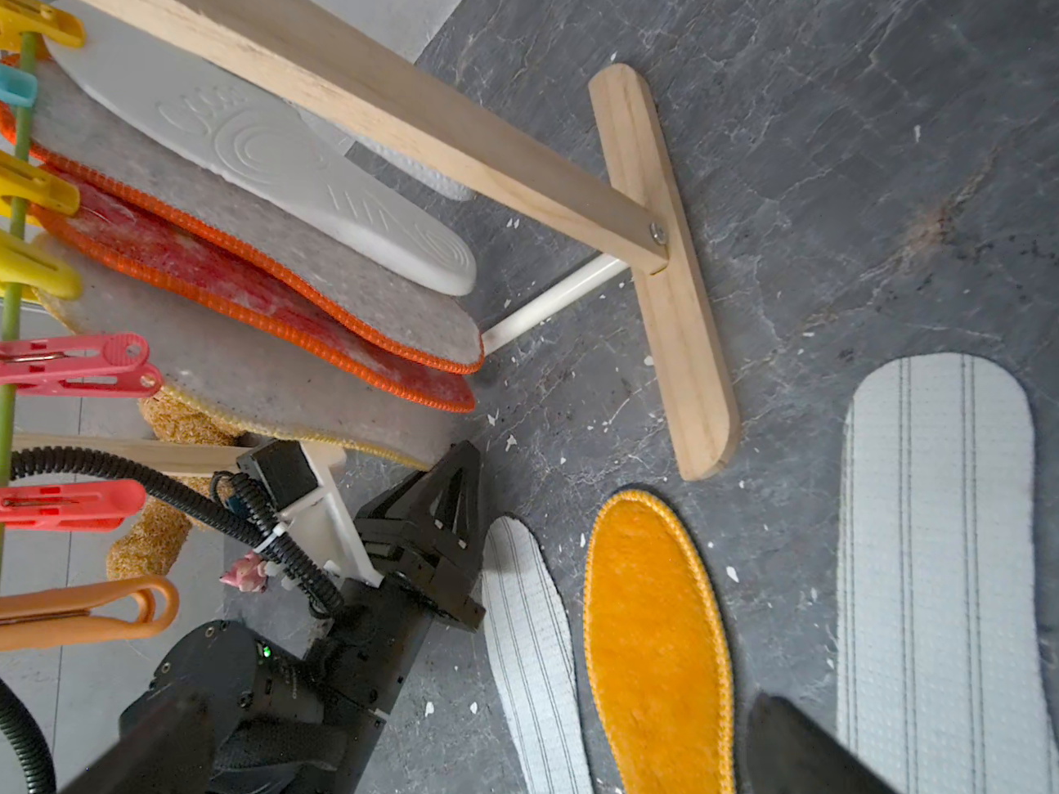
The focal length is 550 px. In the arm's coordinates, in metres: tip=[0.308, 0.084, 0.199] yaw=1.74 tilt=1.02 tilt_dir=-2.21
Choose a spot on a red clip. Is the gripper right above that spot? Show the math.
Red clip: at (66, 504)
Where the gripper would land: (842, 614)
Gap right in the image ≈ -0.128 m
Gap up in the image ≈ 0.035 m
Image right, in the arm's axes = (cos(yaw), sin(yaw)) = (cos(1.74), sin(1.74)) = (-0.168, 0.986)
Image up, in the arm's axes = (-sin(yaw), cos(yaw)) = (-0.986, -0.168)
Move = gap right × image right + gap up × image up = -0.128 × (-0.168, 0.986) + 0.035 × (-0.986, -0.168) = (-0.013, -0.132) m
New position = tip + move = (0.308, 0.084) + (-0.013, -0.132) = (0.295, -0.048) m
Length of the move = √((-0.013)² + (-0.132)²) = 0.133 m
Lined up (within 0.02 m)? 0.133 ≥ 0.02, so no
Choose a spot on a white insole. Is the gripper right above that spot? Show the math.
White insole: at (944, 716)
Where the gripper would land: (842, 614)
Gap right in the image ≈ 0.028 m
Gap up in the image ≈ -0.029 m
Image right, in the arm's axes = (cos(yaw), sin(yaw)) = (cos(1.74), sin(1.74)) = (-0.168, 0.986)
Image up, in the arm's axes = (-sin(yaw), cos(yaw)) = (-0.986, -0.168)
Move = gap right × image right + gap up × image up = 0.028 × (-0.168, 0.986) + (-0.029) × (-0.986, -0.168) = (0.024, 0.032) m
New position = tip + move = (0.308, 0.084) + (0.024, 0.032) = (0.332, 0.116) m
Length of the move = √(0.024² + 0.032²) = 0.040 m
Lined up (within 0.02 m)? 0.040 ≥ 0.02, so no
